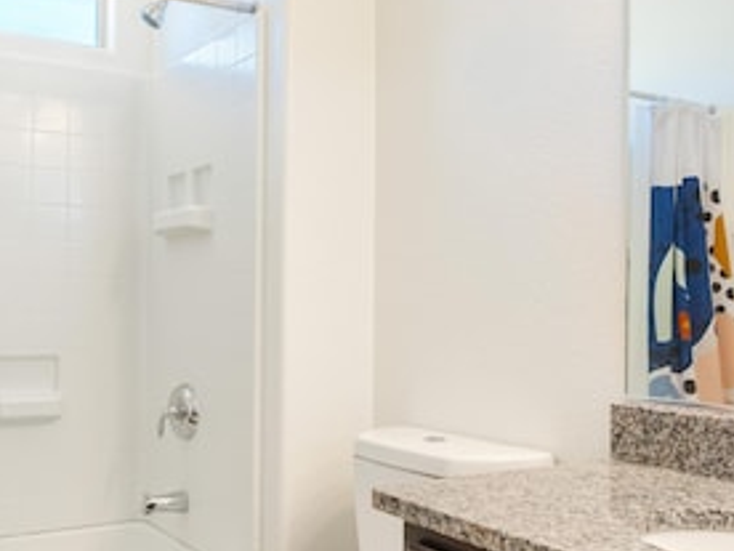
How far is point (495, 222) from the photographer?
6.07 ft

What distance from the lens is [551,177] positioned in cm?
174

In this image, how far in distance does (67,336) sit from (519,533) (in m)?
2.02

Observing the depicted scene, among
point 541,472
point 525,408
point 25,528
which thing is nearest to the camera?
point 541,472

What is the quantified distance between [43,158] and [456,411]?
1621mm

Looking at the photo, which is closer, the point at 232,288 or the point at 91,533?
the point at 232,288

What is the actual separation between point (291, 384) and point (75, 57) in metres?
1.45

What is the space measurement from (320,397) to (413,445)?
41 cm

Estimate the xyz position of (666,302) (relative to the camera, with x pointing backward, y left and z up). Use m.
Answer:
(-1.54, -0.52, -0.04)

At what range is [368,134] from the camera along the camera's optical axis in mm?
2202

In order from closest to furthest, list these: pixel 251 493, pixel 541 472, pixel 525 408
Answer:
pixel 541 472 < pixel 525 408 < pixel 251 493

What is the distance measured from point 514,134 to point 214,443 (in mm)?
1222

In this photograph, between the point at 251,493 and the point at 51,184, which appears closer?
the point at 251,493

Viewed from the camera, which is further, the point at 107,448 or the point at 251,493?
the point at 107,448

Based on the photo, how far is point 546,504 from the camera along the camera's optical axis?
3.98 ft

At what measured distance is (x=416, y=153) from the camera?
207 centimetres

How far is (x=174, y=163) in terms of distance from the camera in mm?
2625

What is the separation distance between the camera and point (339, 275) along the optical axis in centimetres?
216

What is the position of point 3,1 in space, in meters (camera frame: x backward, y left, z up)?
(-2.58, 1.24, 0.93)

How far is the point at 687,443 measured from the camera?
1.47 meters

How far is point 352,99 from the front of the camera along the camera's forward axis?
2181 millimetres

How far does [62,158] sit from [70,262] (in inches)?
14.1

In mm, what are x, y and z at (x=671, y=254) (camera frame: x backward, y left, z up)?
(-1551, -533, 42)
